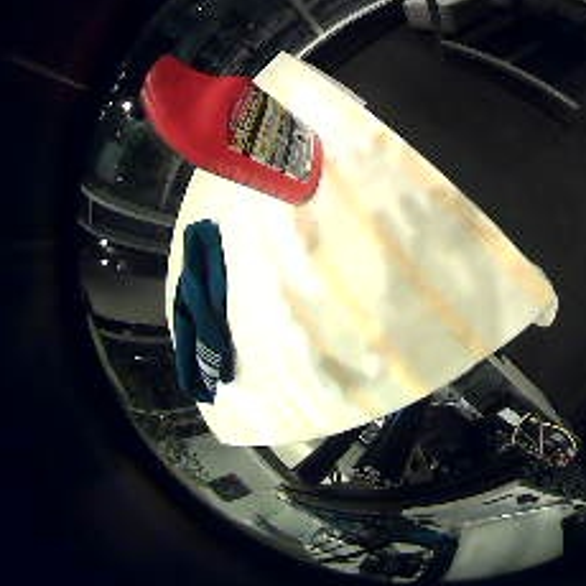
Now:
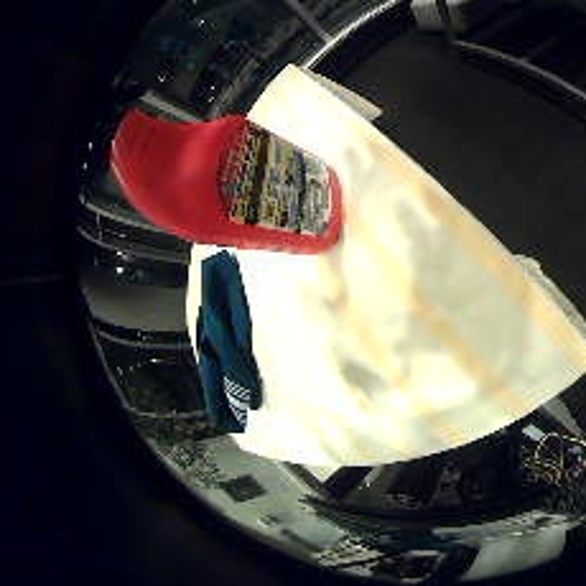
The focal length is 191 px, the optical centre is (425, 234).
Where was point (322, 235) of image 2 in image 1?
[302, 180]
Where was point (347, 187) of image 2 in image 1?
[327, 148]
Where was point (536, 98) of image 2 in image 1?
[516, 98]
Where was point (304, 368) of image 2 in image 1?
[274, 322]
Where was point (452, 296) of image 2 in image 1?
[410, 230]
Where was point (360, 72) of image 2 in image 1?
[348, 66]
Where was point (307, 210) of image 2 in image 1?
[291, 157]
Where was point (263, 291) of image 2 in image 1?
[241, 249]
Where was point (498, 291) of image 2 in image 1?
[450, 224]
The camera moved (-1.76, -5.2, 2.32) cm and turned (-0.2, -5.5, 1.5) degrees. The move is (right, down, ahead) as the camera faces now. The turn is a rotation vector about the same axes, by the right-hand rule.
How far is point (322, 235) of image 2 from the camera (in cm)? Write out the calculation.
In image 1: (302, 180)
Lens distortion: too large to triangulate
Depth by eye ≈ 15.9 cm
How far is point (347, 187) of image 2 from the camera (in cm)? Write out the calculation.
In image 1: (327, 148)
Lens distortion: too large to triangulate
Depth by eye ≈ 19.6 cm
